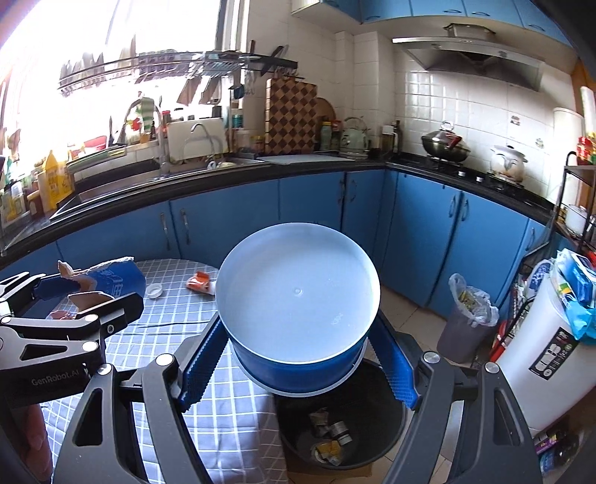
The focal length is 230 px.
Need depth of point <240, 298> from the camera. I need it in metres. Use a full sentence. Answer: Looking through the camera, point <240, 298> is about 0.091 m away.
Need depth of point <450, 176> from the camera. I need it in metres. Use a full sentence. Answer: Looking through the camera, point <450, 176> is about 0.888 m away.
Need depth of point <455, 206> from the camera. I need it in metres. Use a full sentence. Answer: Looking through the camera, point <455, 206> is about 0.877 m away.
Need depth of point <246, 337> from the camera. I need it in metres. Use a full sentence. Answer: Looking through the camera, point <246, 337> is about 0.080 m away.
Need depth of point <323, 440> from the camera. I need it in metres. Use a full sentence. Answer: Looking through the camera, point <323, 440> is about 0.406 m away.
